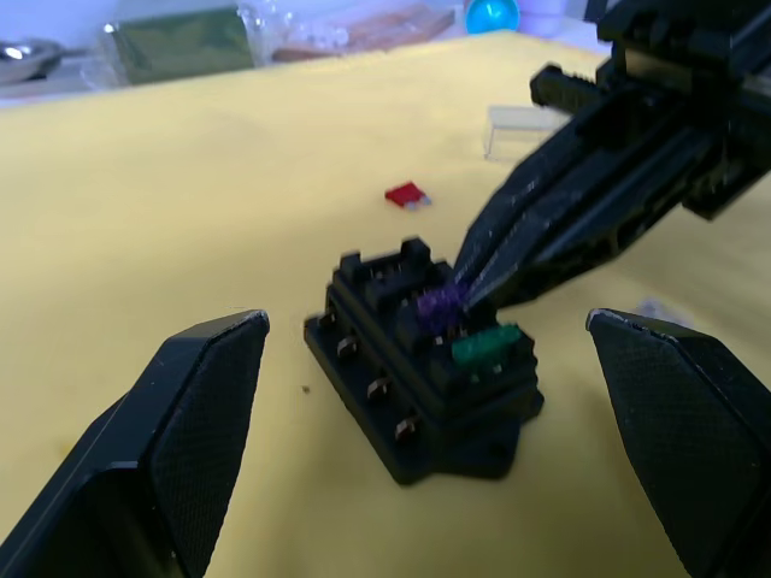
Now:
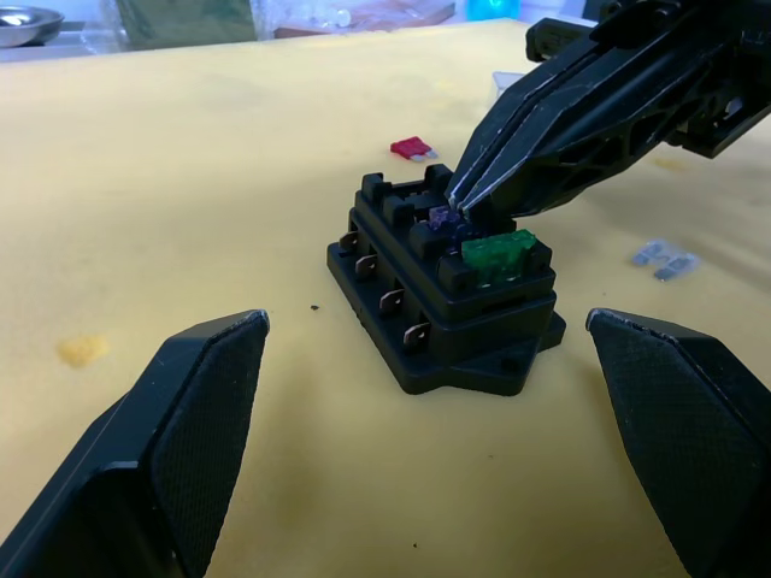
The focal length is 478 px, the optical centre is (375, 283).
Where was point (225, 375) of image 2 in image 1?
on the gripper
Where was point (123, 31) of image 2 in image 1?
[121, 66]
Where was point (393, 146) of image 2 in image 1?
[387, 193]
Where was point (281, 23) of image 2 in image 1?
[279, 45]
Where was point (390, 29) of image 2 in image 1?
[388, 48]
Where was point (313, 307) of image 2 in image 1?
[304, 389]
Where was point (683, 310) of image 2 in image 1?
hidden
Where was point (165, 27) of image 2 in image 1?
[162, 61]
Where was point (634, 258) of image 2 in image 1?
hidden
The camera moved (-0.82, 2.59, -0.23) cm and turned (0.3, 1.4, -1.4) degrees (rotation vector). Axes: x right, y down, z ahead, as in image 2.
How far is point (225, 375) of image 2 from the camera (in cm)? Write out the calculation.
Match in image 1: it moves with the camera, so can't triangulate
Depth ≈ 7.8 cm
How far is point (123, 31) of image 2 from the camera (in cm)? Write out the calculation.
Match in image 1: (121, 66)
Lens distortion: small
Corrected for the turn = (121, 66) rotated by (-0.3, -1.4, 1.4) degrees = (112, 60)
Parallax in y = 60 − 31 = 29 px
Pixels from centre = 60 − 283 = -223 px
Depth = (focal length × move down − pixels from centre × move ahead) ÷ parallax = (478 × 2.59 − (-223) × (-0.23)) ÷ 29 = (1238.02 − 51.29) ÷ 29 = 1186.73 ÷ 29 = 40.9 cm
